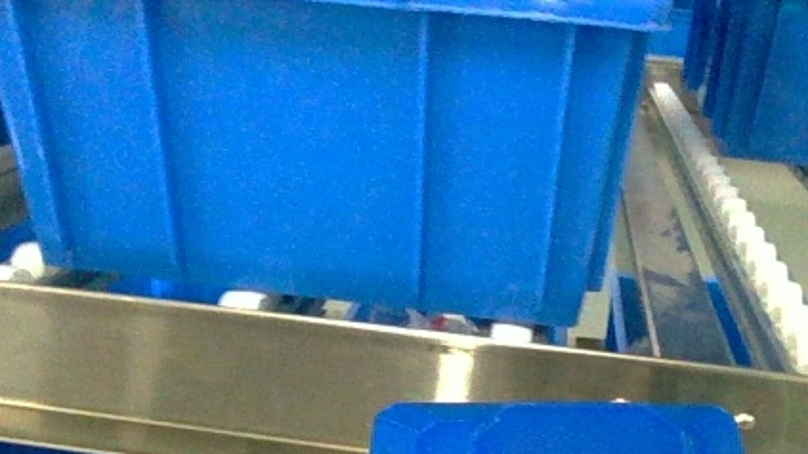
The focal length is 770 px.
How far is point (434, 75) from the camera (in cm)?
35.9
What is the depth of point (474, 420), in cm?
8.6
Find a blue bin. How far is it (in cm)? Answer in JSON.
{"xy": [457, 197], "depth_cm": 38.9}
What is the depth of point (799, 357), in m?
0.43
